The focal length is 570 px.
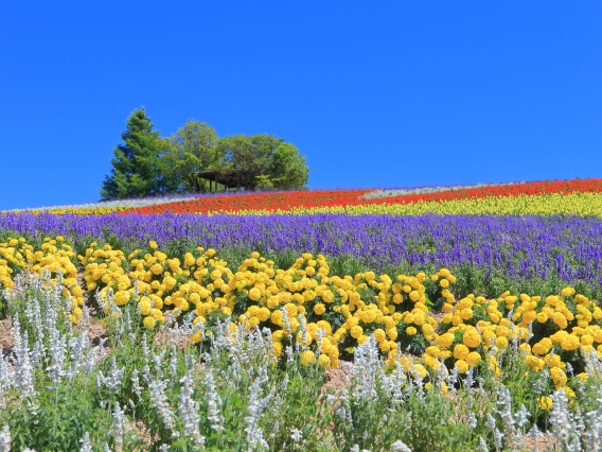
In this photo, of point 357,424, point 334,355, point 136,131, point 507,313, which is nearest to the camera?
point 357,424

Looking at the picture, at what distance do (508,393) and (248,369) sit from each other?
5.97 feet

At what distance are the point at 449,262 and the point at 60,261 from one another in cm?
553

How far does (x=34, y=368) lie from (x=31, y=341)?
1.69 metres

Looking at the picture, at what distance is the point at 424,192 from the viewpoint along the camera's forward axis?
29.8m

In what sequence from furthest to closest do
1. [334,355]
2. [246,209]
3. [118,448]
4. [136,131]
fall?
[136,131]
[246,209]
[334,355]
[118,448]

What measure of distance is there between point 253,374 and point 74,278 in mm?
4433

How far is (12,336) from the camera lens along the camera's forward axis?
6.21 m

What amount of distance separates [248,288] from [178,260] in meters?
1.54

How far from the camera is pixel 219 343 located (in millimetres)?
4094

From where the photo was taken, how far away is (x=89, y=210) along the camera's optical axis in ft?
86.6

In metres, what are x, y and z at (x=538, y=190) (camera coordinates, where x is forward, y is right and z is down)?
(23.84, 9.95, -1.49)

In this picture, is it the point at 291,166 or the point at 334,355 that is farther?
the point at 291,166

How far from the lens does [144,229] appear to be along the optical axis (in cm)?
1016

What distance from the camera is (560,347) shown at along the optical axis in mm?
5535

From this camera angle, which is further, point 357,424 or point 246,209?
point 246,209

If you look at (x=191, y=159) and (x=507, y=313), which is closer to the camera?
(x=507, y=313)

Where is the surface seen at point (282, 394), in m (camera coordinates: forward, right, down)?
(3.76, -0.12, 1.11)

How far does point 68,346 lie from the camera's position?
5055 millimetres

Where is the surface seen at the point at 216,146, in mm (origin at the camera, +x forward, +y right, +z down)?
(51344, -7591, -7113)

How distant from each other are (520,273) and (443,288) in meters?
1.75

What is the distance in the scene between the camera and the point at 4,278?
23.4 feet

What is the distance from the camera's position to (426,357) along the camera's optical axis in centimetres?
509
